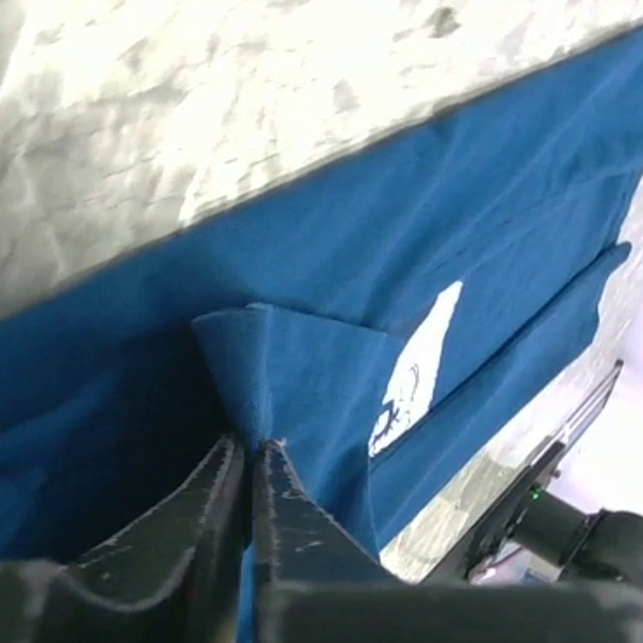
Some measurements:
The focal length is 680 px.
Q: Tell me whether the blue cloth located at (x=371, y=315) is left or right of the end effector.
A: right
Q: How far away along the pointing direction is the blue cloth from the gripper fingertips? I need it in inches. Digits only.
A: 3.6
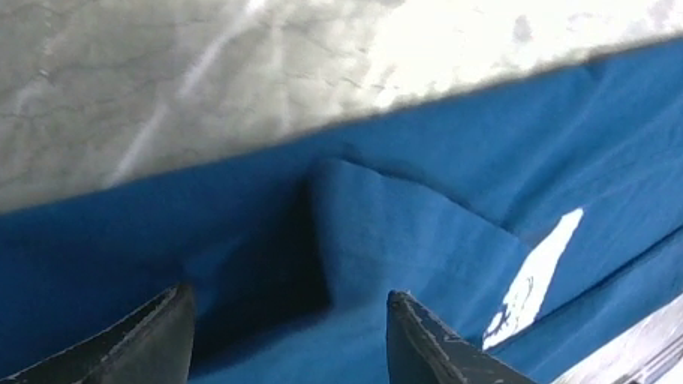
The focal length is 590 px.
Q: Tell me whether the blue fabric located at (x=429, y=201) is left or right of the end effector.
A: right
Q: How far away along the pointing direction is the blue fabric located at (x=429, y=201) from the gripper fingertips? I need it in inches. Digits only.
A: 1.9
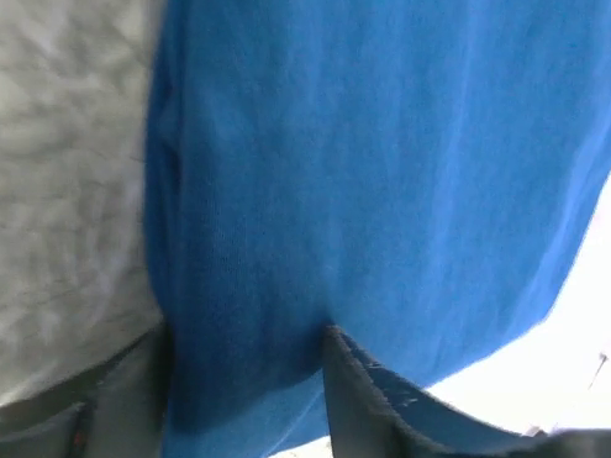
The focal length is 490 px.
Q: Tell me whether the blue cloth located at (x=380, y=153) is left or right of the end effector.
A: right
Q: How far away along the pointing direction is the blue cloth located at (x=380, y=153) from the gripper fingertips? I need it in inches. Digits only.
A: 1.6
